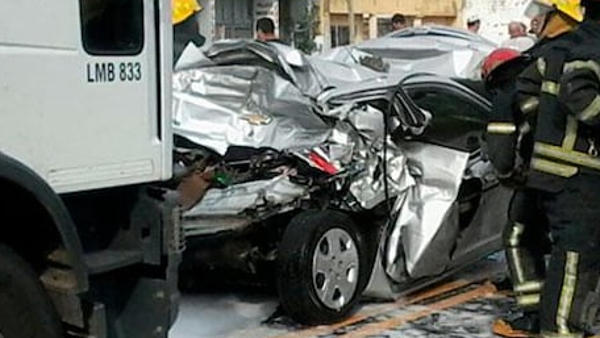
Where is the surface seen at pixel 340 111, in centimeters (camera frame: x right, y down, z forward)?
(24, -34, 735)

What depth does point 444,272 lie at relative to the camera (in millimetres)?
7932

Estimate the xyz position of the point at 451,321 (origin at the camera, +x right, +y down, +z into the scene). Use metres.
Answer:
(0.90, 0.90, 7.30)

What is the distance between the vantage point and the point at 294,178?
6991 mm

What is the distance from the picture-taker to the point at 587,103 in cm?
591

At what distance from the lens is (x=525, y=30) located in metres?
13.3

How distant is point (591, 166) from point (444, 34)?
16.9 feet

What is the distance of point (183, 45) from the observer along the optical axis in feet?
27.6

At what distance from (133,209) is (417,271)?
3370mm

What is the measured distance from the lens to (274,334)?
22.6 ft

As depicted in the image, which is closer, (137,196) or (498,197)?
(137,196)

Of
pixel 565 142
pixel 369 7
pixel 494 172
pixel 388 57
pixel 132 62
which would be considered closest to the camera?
pixel 132 62

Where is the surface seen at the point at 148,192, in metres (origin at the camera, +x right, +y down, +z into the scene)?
(-0.55, 0.09, 4.54)

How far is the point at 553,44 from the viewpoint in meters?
6.34

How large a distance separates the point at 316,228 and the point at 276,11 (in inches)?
1479

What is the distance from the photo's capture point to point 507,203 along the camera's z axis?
8264 mm

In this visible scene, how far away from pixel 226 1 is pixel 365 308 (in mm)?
34517

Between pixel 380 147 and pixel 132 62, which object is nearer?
pixel 132 62

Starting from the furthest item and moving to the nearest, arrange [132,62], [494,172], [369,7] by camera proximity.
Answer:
[369,7] → [494,172] → [132,62]

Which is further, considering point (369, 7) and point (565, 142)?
point (369, 7)

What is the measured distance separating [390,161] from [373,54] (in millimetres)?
3086

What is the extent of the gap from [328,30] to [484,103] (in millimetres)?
38332

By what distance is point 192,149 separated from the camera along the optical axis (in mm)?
7152
